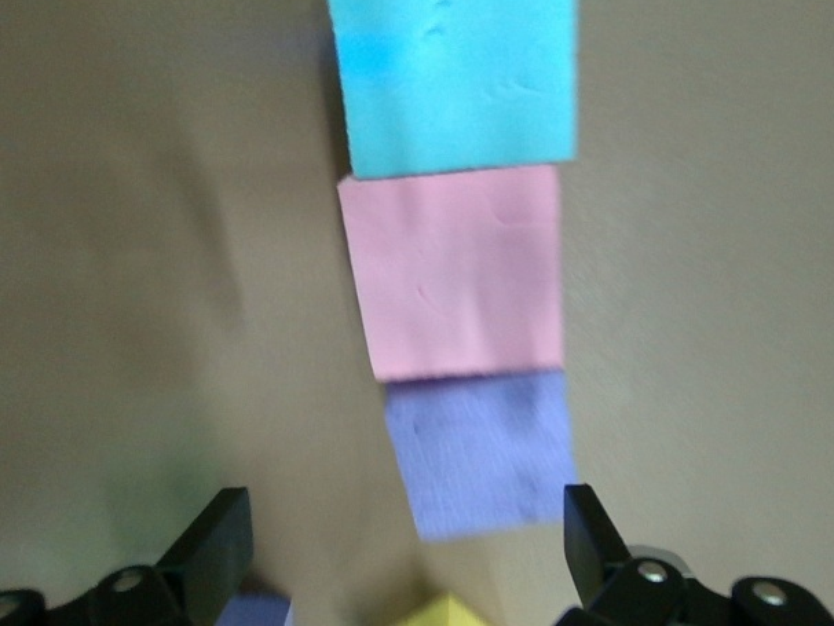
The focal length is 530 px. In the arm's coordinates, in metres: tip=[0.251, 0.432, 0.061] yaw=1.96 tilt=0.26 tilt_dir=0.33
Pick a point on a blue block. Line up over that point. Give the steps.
Blue block: at (457, 54)
Where the gripper would land: (412, 455)
Offset right in the image: about 0.016 m
Offset up in the image: about 0.123 m
Image right, in the arm's axes = (cos(yaw), sin(yaw)) = (cos(1.96), sin(1.96)) = (-0.379, 0.925)
Image up, in the arm's axes = (-sin(yaw), cos(yaw)) = (-0.925, -0.379)
Move = offset right * image right + offset up * image up = 0.016 * (-0.379, 0.925) + 0.123 * (-0.925, -0.379) = (-0.120, -0.032) m
Target = tip + move = (0.251, 0.432) + (-0.120, -0.032) = (0.131, 0.400) m
Distance to move = sqrt((-0.120)^2 + (-0.032)^2) = 0.124 m
Lined up before the move (within 0.02 m)? 0.124 >= 0.02, so no
